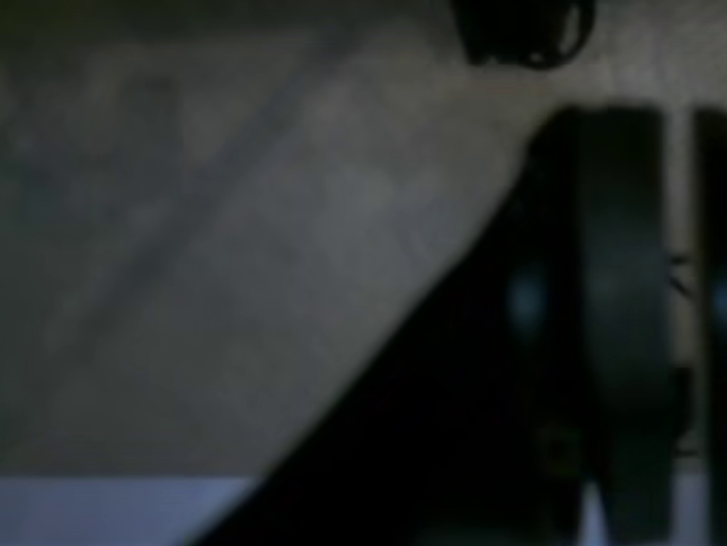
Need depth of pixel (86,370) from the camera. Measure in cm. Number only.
106.5
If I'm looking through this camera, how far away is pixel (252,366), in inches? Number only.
39.4
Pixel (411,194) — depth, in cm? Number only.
78.5
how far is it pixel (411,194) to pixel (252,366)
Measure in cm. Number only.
28.9
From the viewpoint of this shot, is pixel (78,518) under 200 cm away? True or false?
True.
